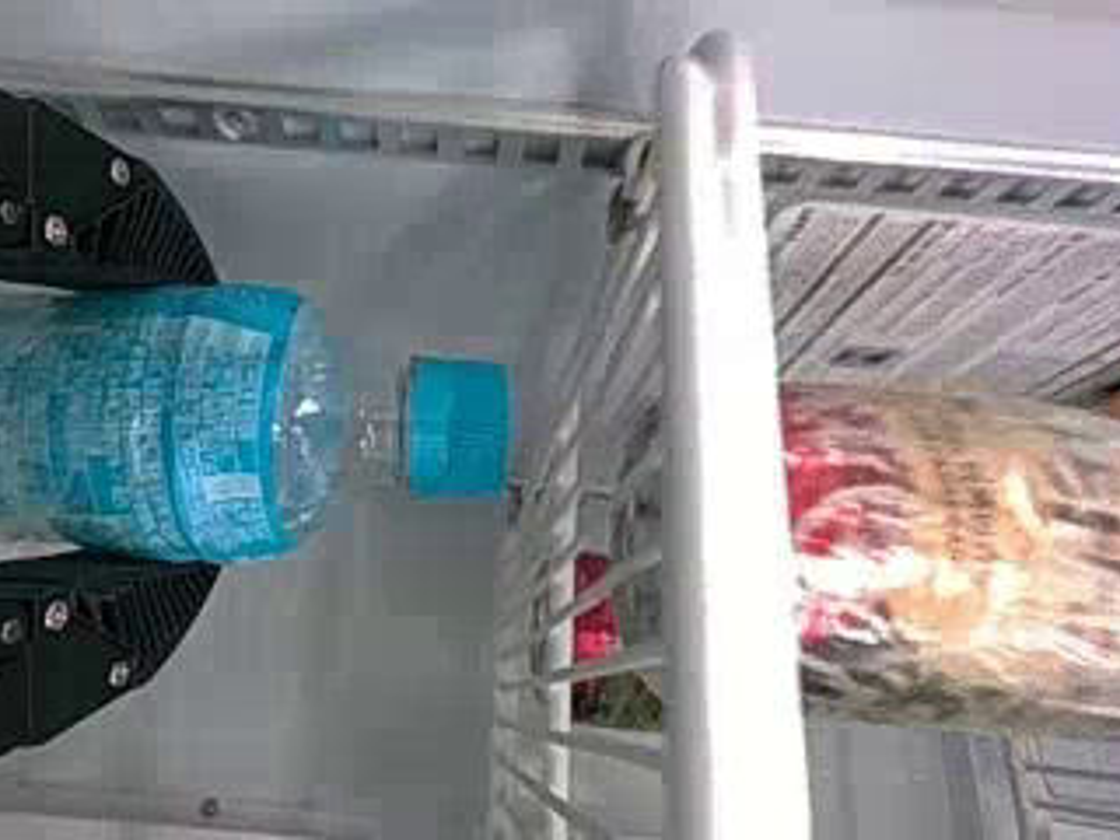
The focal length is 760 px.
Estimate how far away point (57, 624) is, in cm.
12.9
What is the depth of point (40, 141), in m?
0.13
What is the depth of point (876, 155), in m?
0.17
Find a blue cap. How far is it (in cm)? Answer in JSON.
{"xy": [460, 421], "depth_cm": 16.8}
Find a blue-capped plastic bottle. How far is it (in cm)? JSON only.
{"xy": [134, 425], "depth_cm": 14.6}
